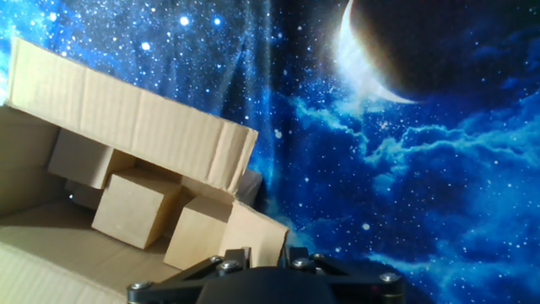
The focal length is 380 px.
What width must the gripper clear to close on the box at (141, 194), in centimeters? 7.1
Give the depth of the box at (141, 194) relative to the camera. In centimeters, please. 37.6
